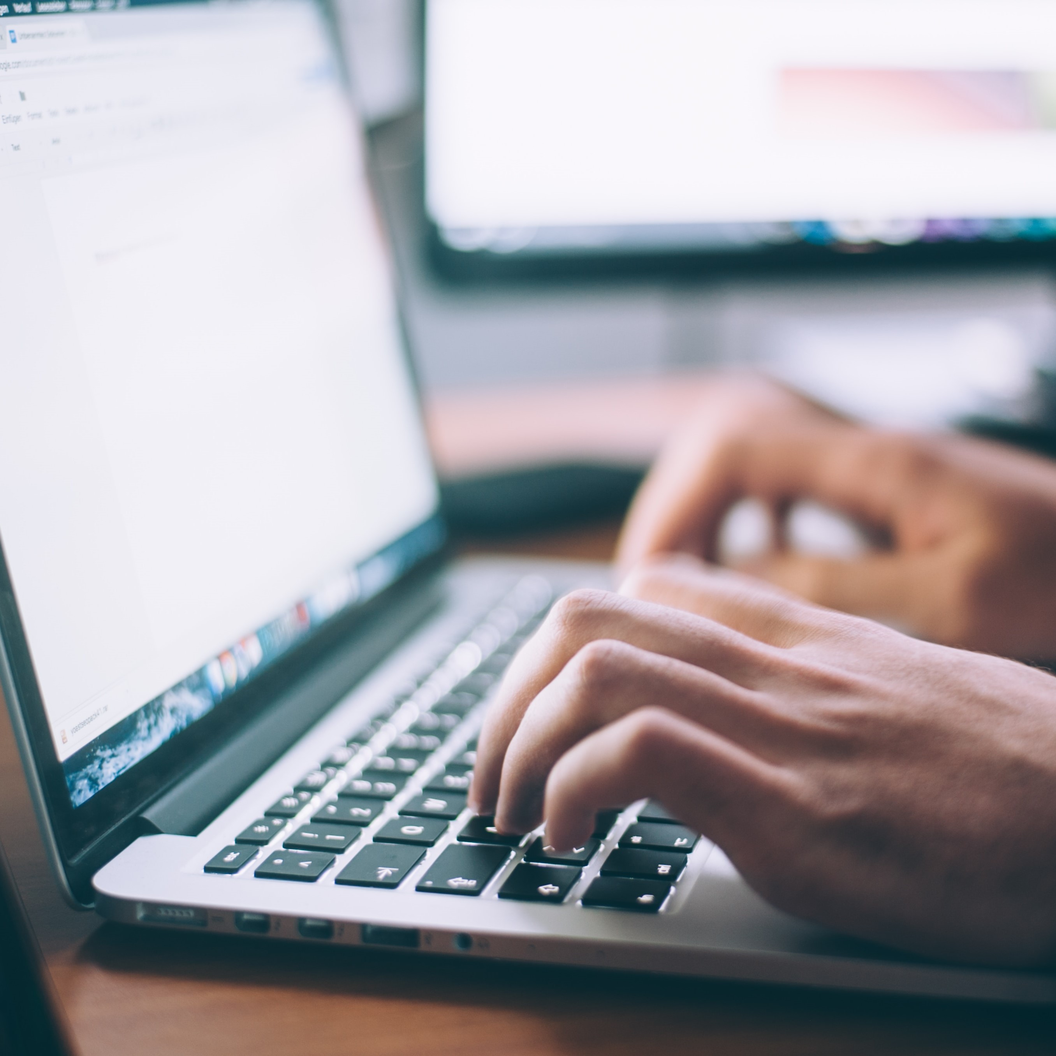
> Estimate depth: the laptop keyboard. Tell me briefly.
The laptop keyboard sits about 38.9 cm away.
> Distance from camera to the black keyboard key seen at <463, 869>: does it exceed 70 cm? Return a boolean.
false
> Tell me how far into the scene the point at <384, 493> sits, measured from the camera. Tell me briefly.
Somewhere near 54.3 cm.
